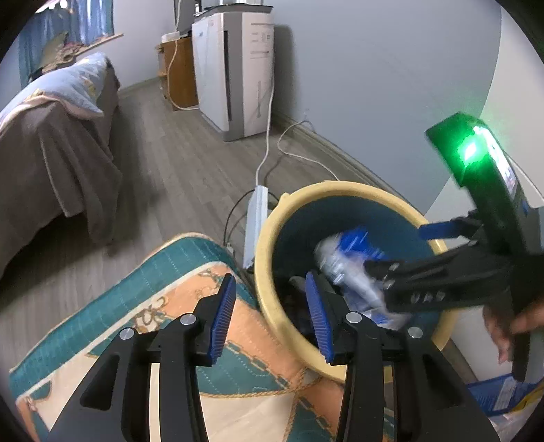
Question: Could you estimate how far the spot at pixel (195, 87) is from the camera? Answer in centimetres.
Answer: roughly 111.0 cm

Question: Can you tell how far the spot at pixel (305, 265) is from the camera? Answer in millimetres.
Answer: roughly 375 mm

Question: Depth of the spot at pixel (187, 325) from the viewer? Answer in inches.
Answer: roughly 2.7 in

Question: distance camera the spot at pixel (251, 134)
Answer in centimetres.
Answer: roughly 89.4 cm

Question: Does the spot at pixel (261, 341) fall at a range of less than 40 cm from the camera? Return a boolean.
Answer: true

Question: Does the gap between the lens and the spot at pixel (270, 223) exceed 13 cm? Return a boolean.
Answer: true

